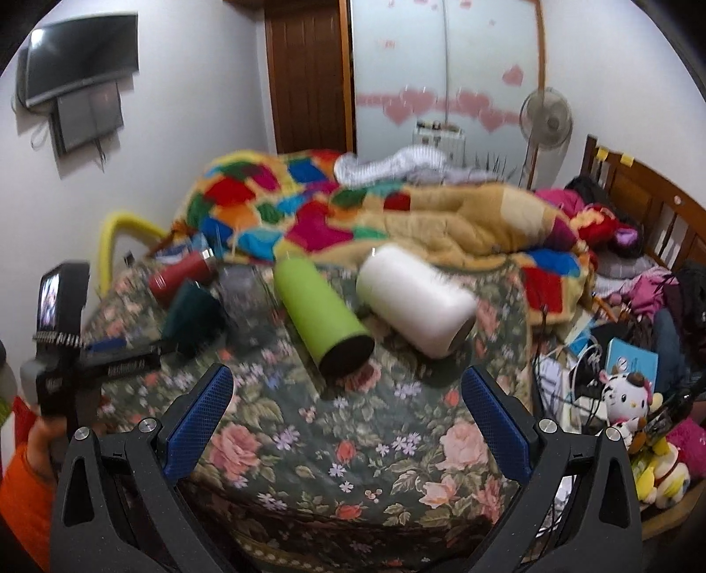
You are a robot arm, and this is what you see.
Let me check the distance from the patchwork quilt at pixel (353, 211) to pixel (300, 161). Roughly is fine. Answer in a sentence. In the real scene, the patchwork quilt at pixel (353, 211) and pixel (300, 161) are separated by 452 mm, point to point.
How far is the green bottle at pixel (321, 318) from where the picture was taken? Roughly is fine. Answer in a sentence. The range from the camera to the green bottle at pixel (321, 318) is 279 mm.
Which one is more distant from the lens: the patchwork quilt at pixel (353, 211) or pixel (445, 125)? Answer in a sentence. Of the patchwork quilt at pixel (353, 211) and pixel (445, 125), the one with the larger depth is pixel (445, 125).
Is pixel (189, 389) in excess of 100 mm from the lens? Yes
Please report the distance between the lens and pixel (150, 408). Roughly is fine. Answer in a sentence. As far as I can tell, pixel (150, 408) is 257 mm from the camera.
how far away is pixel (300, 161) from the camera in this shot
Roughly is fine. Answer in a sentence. From where the picture was taken, pixel (300, 161) is about 1028 mm away.
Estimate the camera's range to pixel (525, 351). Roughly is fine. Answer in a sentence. The distance between the lens and pixel (525, 351) is 348 mm.
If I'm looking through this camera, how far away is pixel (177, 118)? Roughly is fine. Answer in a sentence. In this image, the depth of pixel (177, 118) is roughly 1264 mm.
